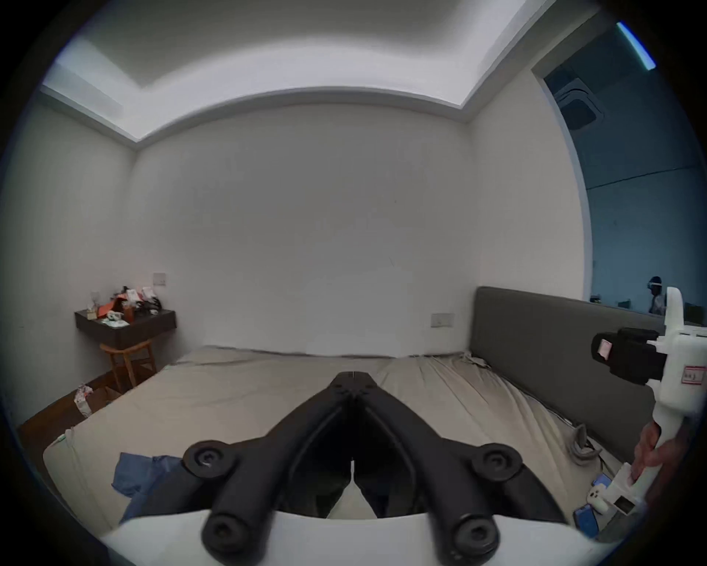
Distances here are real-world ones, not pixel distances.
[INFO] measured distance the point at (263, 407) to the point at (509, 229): 1.616 meters.
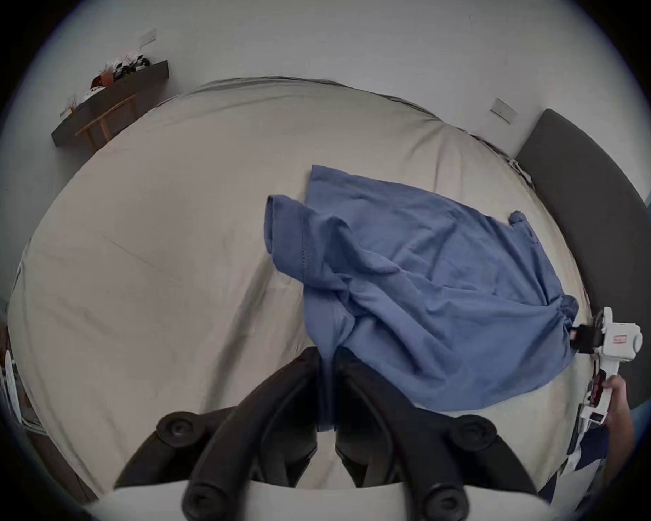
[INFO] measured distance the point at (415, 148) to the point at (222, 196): 0.458 meters.
